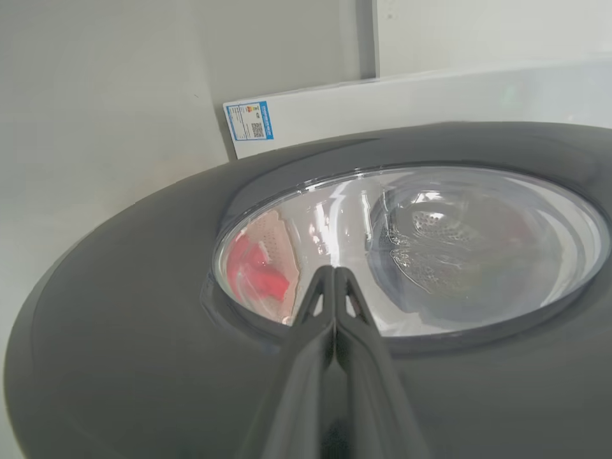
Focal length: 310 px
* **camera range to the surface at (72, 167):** 420 millimeters
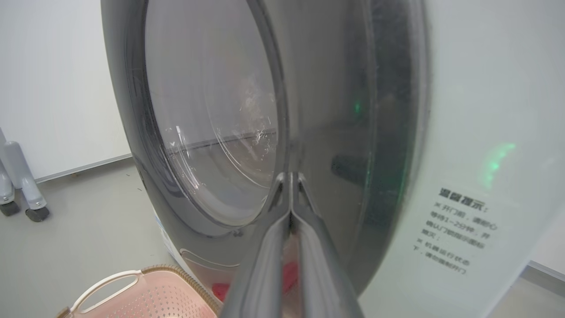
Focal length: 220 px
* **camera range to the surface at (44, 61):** 716 millimeters
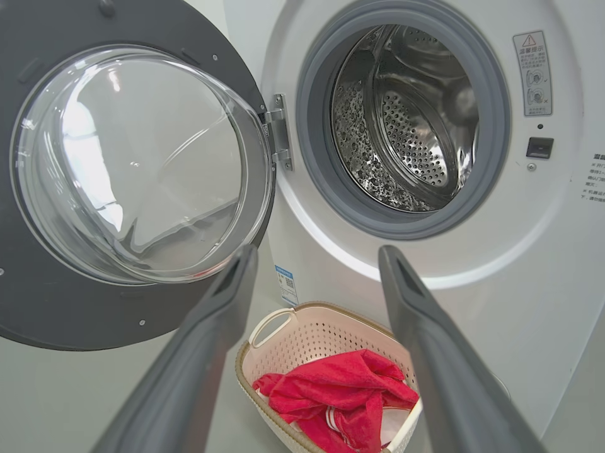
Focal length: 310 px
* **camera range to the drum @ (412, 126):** 718 millimeters
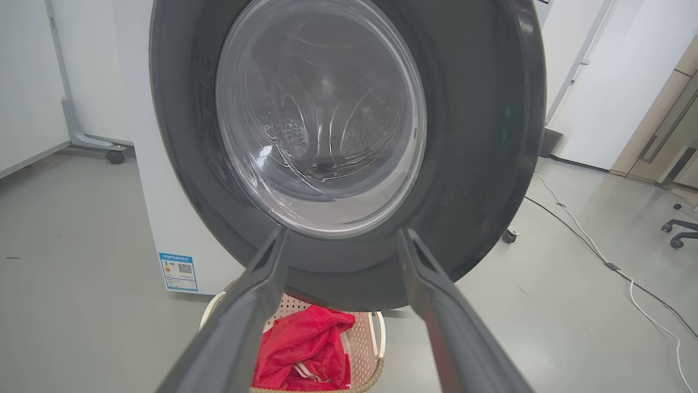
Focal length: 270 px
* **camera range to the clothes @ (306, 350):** 450 millimeters
